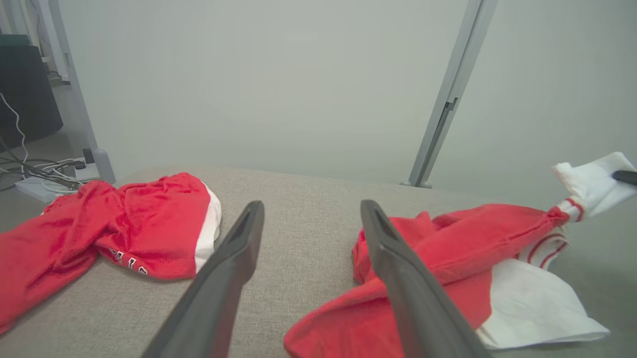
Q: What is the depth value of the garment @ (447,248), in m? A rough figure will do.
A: approximately 0.21 metres
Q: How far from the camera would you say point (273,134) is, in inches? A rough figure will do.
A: approximately 27 inches
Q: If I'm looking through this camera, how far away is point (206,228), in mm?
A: approximately 250 millimetres
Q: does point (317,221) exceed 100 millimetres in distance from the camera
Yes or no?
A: yes
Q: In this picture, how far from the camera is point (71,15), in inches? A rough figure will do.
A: approximately 21 inches
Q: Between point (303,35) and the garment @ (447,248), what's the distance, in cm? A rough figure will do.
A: approximately 58 centimetres
